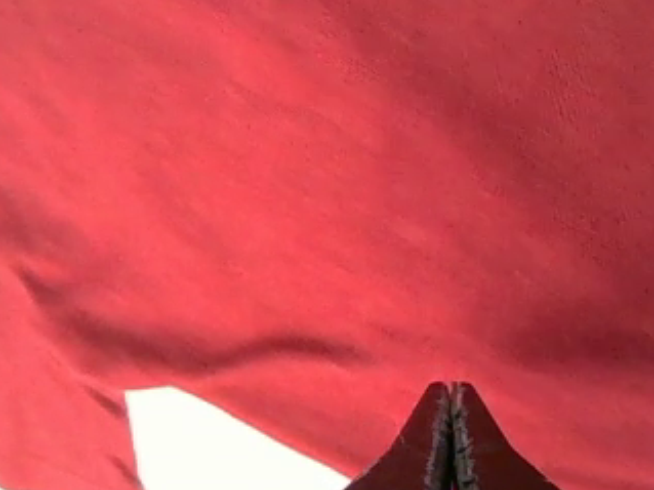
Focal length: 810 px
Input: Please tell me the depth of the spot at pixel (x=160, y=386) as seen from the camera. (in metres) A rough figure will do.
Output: 0.22
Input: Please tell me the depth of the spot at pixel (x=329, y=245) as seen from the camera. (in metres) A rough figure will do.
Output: 0.16
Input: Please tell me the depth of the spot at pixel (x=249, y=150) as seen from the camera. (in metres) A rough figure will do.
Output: 0.16
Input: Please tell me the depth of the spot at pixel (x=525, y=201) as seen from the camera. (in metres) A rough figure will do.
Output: 0.13
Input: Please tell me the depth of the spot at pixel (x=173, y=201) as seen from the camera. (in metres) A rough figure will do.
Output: 0.18
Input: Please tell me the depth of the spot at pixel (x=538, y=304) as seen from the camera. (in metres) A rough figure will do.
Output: 0.14
